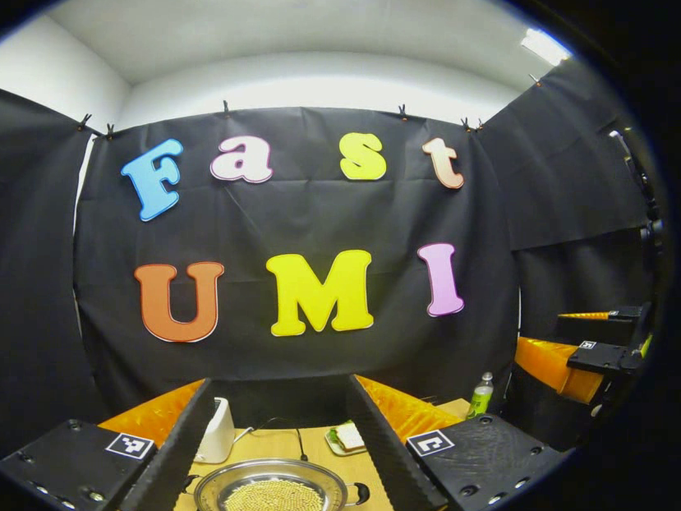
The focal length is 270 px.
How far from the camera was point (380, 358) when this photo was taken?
812 mm

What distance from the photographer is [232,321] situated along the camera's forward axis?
28.72 inches

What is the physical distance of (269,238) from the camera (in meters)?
0.807

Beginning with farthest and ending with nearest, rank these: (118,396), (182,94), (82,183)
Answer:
(182,94)
(82,183)
(118,396)

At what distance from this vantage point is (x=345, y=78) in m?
1.066

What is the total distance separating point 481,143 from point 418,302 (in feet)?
3.064

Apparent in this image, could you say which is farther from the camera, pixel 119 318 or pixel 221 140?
pixel 221 140

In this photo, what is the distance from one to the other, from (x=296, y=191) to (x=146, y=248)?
0.558m

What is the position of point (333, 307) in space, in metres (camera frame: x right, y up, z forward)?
(-0.018, -0.187, 0.816)

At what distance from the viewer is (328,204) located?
0.869m

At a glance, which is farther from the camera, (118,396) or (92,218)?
(92,218)

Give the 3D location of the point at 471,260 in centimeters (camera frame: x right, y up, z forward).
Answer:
(51.5, -1.6, 93.8)

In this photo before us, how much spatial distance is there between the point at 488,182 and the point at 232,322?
3.935 feet

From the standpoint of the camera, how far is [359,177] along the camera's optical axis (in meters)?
0.917

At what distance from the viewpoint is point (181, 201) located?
0.754m

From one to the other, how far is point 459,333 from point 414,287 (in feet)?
0.902

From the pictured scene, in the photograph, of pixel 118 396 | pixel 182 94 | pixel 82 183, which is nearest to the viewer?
pixel 118 396

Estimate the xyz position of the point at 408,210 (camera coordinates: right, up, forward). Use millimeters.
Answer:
(251, 182, 919)

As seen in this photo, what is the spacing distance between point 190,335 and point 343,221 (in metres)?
0.652

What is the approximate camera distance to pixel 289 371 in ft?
2.429

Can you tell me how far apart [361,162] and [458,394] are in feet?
3.509

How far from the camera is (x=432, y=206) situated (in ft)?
3.091

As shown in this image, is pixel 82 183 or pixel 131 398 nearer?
pixel 131 398
